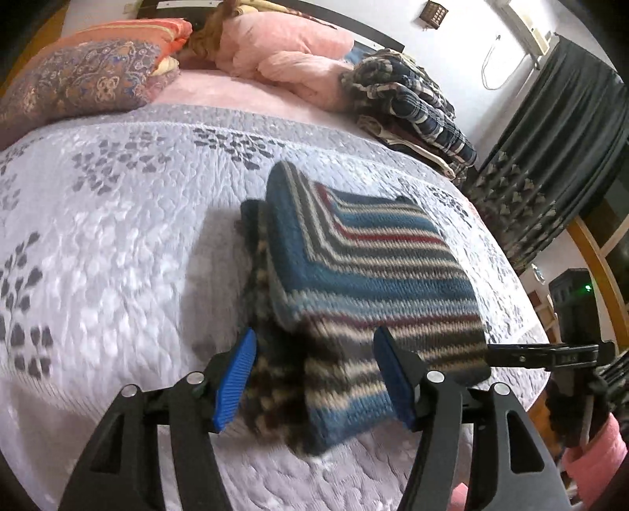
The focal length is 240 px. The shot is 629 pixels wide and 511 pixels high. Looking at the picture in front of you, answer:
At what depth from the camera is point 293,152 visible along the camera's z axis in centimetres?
43.8

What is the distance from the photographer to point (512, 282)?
518 millimetres

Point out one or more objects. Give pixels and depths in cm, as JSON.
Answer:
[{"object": "bed quilt", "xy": [118, 236], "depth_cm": 19.9}]

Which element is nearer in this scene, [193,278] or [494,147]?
[193,278]

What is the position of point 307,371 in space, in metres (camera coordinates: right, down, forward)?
(-0.004, 0.063, 0.138)

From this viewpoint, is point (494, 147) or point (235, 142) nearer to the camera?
point (235, 142)

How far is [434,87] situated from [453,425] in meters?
1.05

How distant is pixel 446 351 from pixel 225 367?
20.2cm

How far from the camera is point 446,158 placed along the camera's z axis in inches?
32.24

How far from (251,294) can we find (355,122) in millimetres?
828

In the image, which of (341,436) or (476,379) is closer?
(341,436)

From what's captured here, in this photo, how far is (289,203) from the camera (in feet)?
0.64

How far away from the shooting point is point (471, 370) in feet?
0.64

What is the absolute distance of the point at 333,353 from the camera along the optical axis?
0.14 m

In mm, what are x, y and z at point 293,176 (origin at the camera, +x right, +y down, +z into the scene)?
(-19, -88, 222)

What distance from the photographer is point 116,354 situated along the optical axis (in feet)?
0.46

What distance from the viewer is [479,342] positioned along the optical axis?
0.674 ft

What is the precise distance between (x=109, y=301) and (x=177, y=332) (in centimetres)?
7.7
